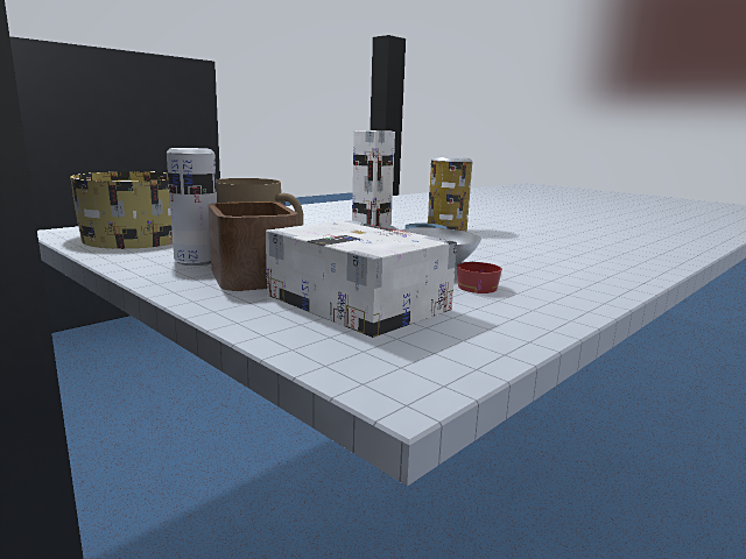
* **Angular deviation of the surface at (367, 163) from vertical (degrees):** 0°
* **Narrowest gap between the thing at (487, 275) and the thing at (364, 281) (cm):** 5.9 centimeters
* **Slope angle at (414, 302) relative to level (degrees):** 90°
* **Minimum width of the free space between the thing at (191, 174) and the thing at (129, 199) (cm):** 7.5 centimeters
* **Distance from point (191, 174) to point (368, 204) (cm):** 30.6 centimeters
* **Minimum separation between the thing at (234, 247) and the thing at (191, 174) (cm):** 1.2 centimeters
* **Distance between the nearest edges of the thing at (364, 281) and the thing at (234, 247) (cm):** 1.2 centimeters
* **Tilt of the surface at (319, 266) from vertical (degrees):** 0°
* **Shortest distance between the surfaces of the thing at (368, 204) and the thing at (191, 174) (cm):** 25.7 centimeters
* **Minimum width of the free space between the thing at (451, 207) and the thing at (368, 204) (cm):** 6.1 centimeters
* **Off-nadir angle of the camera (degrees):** 74°
